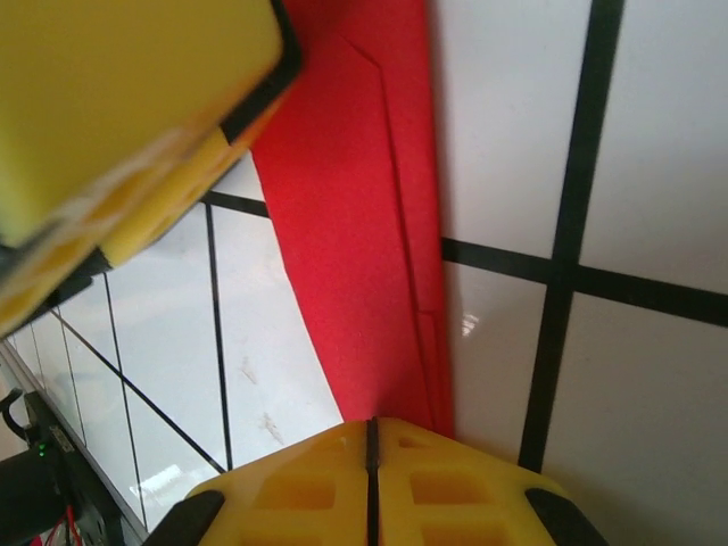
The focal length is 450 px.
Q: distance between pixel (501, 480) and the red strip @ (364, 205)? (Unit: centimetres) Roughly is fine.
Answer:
5
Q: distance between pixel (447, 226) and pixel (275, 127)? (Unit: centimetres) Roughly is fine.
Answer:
4
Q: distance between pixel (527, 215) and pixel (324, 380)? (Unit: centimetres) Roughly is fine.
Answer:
6
